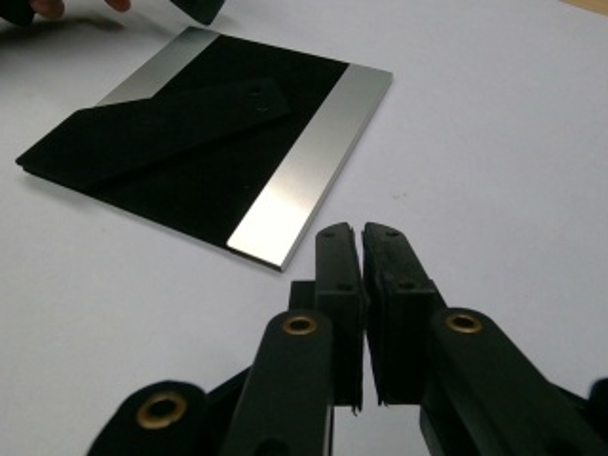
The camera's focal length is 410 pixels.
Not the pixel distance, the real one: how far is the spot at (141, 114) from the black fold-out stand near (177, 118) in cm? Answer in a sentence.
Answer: The real-world distance between the spot at (141, 114) and the black fold-out stand near (177, 118) is approximately 2.2cm.
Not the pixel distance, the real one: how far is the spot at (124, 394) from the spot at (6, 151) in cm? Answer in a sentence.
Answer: The real-world distance between the spot at (124, 394) and the spot at (6, 151) is approximately 16.9cm.
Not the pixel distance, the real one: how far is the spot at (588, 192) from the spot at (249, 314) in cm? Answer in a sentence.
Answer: The real-world distance between the spot at (588, 192) and the spot at (249, 314) is approximately 18.4cm.
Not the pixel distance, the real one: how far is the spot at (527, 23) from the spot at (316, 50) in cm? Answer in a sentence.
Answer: The real-world distance between the spot at (527, 23) and the spot at (316, 50) is approximately 16.6cm.
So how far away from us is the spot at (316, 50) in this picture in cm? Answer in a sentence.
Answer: From the lens, the spot at (316, 50) is about 29.0cm away.
